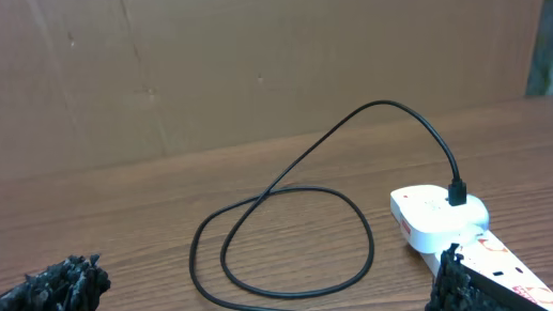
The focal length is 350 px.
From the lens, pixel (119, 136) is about 24.5in away.
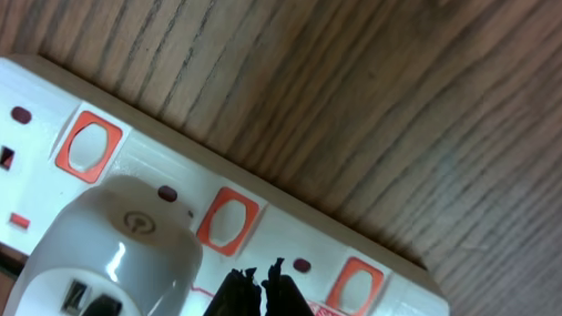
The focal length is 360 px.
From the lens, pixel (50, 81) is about 4.7in away.
